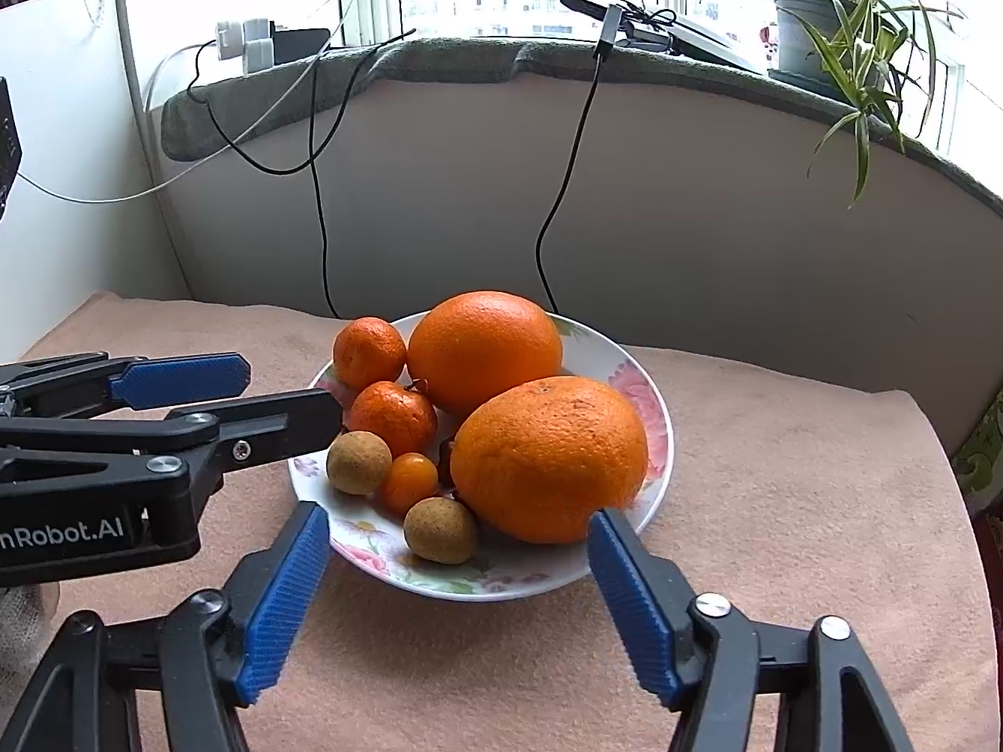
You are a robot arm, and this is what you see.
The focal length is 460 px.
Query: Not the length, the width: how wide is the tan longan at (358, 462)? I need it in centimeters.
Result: approx. 2.6 centimeters
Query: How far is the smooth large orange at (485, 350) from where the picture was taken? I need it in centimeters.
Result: approx. 20.5 centimeters
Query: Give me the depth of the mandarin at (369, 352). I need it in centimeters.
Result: approx. 21.8 centimeters
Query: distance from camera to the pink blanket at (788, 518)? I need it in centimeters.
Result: approx. 18.3 centimeters
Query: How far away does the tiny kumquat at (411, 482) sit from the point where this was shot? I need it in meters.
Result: approx. 0.189 meters
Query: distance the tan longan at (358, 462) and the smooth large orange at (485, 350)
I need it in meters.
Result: approx. 0.074 meters
